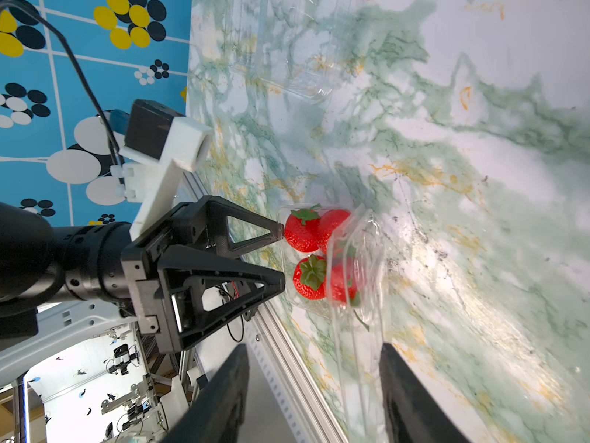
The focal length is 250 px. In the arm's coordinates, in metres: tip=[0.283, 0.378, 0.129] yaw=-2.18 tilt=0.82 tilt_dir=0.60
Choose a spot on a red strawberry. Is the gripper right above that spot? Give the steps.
Red strawberry: pixel (309, 274)
Where the gripper would land: (423, 270)
Offset right in the image ~ -0.079 m
Offset up in the image ~ -0.019 m
Image right, in the arm's axes = (cos(yaw), sin(yaw)) = (cos(-2.18), sin(-2.18)) = (-0.572, -0.820)
Image up, in the arm's axes = (-sin(yaw), cos(yaw)) = (0.820, -0.572)
Move = offset right * image right + offset up * image up = -0.079 * (-0.572, -0.820) + (-0.019) * (0.820, -0.572) = (0.030, 0.076) m
Target = tip + move = (0.283, 0.378) + (0.030, 0.076) = (0.313, 0.454) m
Length of the move = sqrt(0.030**2 + 0.076**2) = 0.082 m
Lined up (within 0.02 m)? 0.082 >= 0.02, so no
